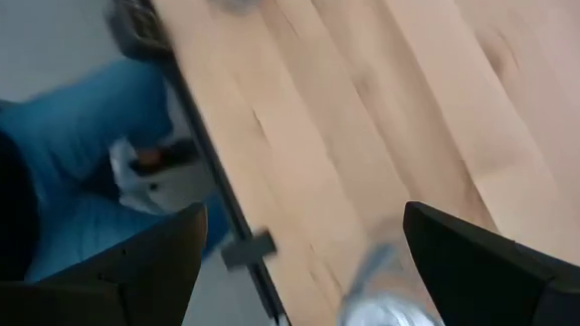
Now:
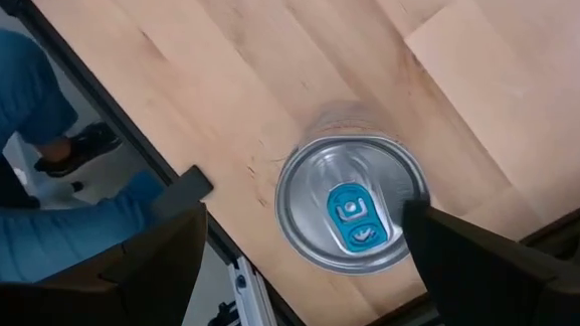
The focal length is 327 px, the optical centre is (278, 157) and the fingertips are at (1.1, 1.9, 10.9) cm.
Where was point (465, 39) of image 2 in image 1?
[531, 197]
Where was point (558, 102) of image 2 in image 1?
out of view
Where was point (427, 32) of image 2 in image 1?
[496, 181]
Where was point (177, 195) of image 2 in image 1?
[246, 250]
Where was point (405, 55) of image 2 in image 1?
[472, 195]
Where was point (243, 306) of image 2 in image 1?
out of view
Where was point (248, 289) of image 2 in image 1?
out of view
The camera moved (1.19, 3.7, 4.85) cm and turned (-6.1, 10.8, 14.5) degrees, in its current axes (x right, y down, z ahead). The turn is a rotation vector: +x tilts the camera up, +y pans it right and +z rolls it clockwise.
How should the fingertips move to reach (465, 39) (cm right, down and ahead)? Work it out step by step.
In image 1: (531, 197)
Lens distortion: small
Without the rotation = (531, 197) rotated by (6.1, -10.8, -14.5) degrees = (443, 110)
Disparity in y = 110 − 39 = 71 px
Pixels from centre = 110 − 157 = -47 px
Depth = (focal length × move down − pixels from centre × move ahead) / disparity = (327 × 3.7 − (-47) × 4.85) / 71 = (1209.9 − (-227.95)) / 71 = 1437.85 / 71 = 20.3 cm
Right of the camera ≈ 11.8 cm
Down from the camera ≈ -7.4 cm
Offset = (right, down, depth) − fingertips = (11.8, -7.4, 20.3) − (1.1, 1.9, 10.9) = (10.7, -9.3, 9.4) cm
Would closing now pinch that exact spot? no
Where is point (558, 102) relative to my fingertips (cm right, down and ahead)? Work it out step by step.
In image 1: out of view, so can't triangulate
Depth by eye ≈ 19.8 cm
Right of the camera ≈ 17.2 cm
Down from the camera ≈ -3.4 cm
Offset = (right, down, depth) − fingertips = (17.2, -3.4, 19.8) − (1.1, 1.9, 10.9) = (16.1, -5.3, 8.9) cm
Would closing now pinch that exact spot? no
